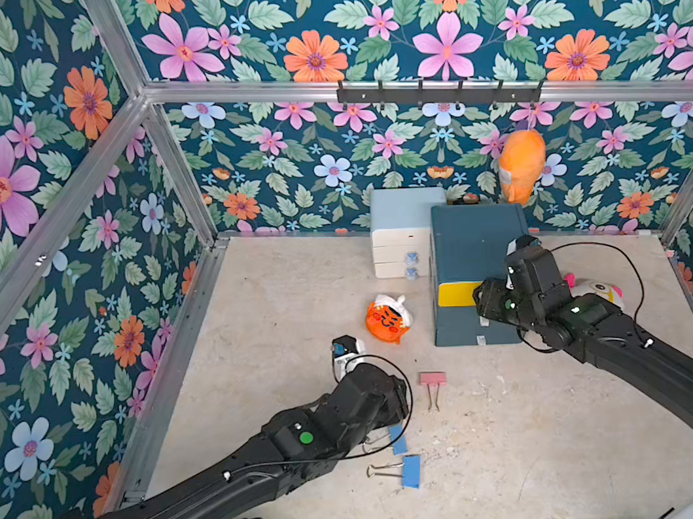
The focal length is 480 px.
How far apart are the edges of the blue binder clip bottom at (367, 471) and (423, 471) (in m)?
0.100
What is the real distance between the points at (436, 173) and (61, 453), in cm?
89.7
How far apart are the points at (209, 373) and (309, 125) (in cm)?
56.3
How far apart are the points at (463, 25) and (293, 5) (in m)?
0.303
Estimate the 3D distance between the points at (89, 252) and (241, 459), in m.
0.558
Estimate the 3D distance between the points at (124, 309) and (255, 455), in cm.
58.8
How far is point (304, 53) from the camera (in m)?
0.906
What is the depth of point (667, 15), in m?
0.858
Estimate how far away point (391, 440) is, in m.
0.895
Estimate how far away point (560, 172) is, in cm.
113.6
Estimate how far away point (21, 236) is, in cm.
69.0
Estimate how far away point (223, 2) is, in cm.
83.7
